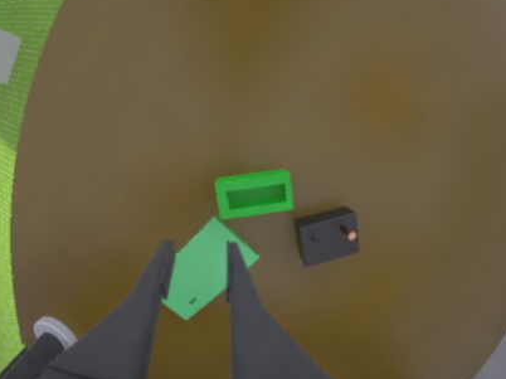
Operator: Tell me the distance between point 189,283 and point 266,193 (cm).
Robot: about 14.4 centimetres
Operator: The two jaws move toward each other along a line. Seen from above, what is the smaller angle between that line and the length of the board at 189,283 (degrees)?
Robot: about 48°
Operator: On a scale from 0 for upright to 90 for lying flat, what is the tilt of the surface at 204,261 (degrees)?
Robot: about 90°
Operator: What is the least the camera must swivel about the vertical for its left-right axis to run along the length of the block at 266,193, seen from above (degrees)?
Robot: about 8°
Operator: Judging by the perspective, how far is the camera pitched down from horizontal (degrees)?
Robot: about 79°
